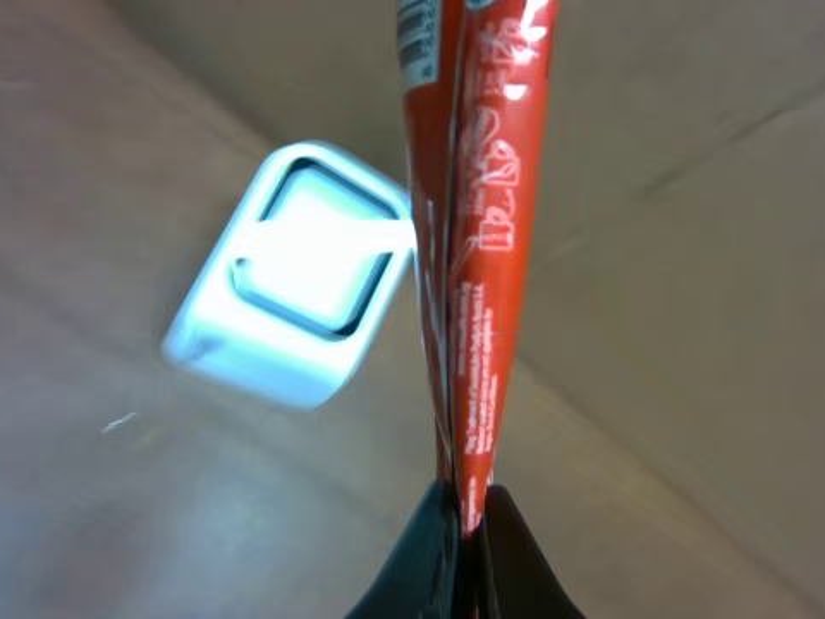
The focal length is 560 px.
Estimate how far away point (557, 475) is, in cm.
41.9
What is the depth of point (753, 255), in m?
0.297
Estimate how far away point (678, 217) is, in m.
0.301
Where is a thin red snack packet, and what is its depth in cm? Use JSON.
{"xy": [476, 224], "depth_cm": 8.0}
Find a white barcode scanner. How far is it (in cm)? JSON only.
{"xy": [294, 274], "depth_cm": 28.8}
